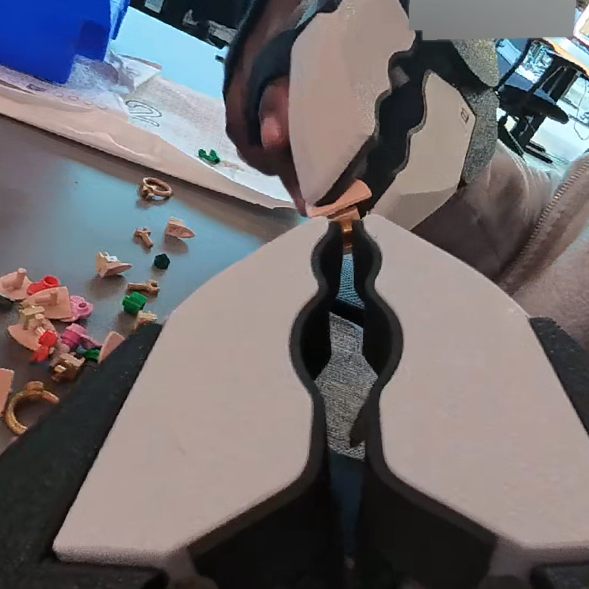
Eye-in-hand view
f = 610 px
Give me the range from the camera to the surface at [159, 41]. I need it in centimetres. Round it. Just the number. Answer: 58
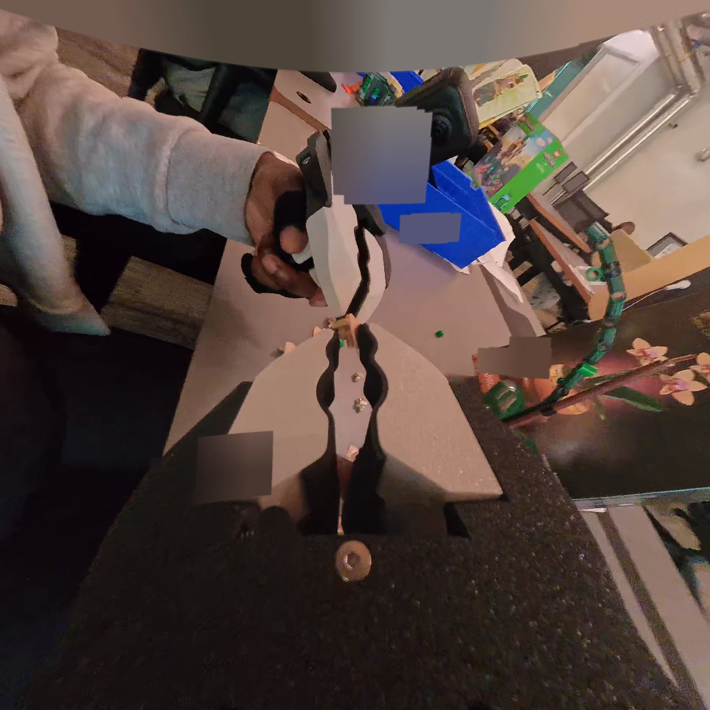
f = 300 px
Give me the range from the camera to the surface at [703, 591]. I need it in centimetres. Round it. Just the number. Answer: 191
